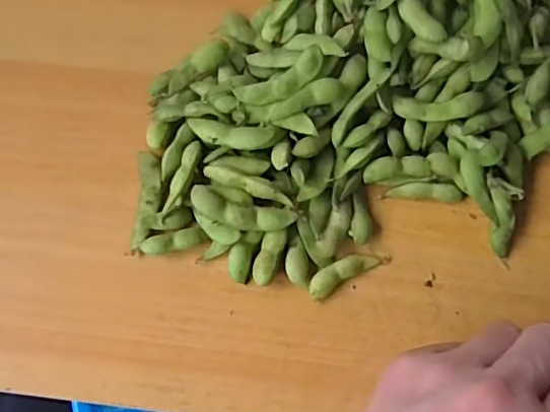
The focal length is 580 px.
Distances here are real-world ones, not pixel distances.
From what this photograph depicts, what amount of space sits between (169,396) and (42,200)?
0.398ft

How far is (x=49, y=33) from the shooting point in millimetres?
333

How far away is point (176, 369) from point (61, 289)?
0.071 meters

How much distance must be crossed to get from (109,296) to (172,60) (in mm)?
138

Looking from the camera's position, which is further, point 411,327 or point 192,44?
point 192,44

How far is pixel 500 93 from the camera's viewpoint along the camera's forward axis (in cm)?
29.7

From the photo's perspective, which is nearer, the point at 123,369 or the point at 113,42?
the point at 123,369

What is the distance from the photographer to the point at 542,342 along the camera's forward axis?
0.728 feet

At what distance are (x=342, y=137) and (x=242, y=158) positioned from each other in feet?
0.168

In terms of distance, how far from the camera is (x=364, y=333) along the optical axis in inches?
10.95

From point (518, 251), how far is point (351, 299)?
0.291ft

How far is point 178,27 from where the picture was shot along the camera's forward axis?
1.112 feet

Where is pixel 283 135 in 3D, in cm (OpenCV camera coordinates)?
(0.4, -3.6, 29.1)

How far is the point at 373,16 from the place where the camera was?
0.947 feet

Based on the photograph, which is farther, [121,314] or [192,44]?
[192,44]

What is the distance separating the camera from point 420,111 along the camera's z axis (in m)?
0.290

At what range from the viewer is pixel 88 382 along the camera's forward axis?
0.893 ft

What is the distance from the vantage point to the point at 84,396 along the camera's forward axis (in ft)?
0.885

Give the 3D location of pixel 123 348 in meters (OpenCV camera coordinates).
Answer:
(-0.073, 0.068, 0.277)

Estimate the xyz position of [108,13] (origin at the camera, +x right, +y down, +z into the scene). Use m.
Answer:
(-0.098, -0.113, 0.339)

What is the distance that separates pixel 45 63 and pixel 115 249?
0.119 meters

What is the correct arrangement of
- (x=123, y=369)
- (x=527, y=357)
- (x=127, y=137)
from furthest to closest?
(x=127, y=137) > (x=123, y=369) > (x=527, y=357)

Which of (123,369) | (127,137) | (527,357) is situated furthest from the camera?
(127,137)
